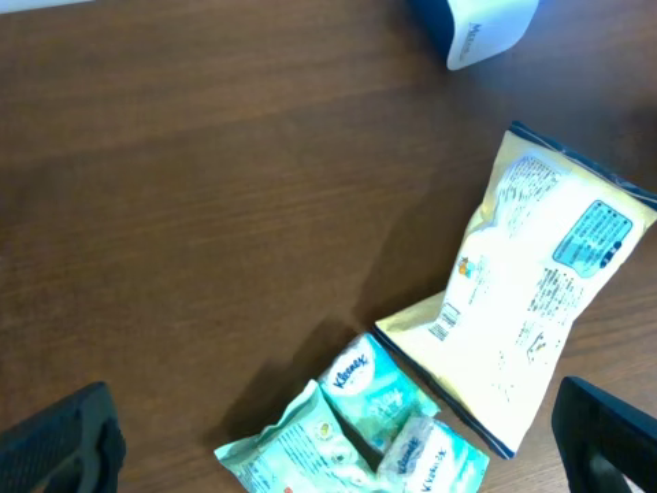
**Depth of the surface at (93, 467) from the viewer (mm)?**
Approximately 88 mm.

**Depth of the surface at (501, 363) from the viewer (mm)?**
Approximately 310 mm.

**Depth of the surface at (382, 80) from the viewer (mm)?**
Approximately 409 mm.

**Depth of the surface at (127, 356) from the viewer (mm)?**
Approximately 330 mm.

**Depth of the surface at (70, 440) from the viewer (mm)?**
Approximately 80 mm.

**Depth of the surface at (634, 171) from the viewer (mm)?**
Approximately 401 mm.

